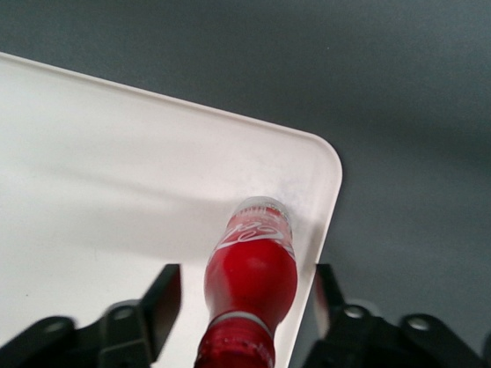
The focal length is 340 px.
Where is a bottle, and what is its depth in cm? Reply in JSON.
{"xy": [247, 303], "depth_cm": 14.9}
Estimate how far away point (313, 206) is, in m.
0.291
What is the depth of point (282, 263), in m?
0.176
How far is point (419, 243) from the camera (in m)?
0.294
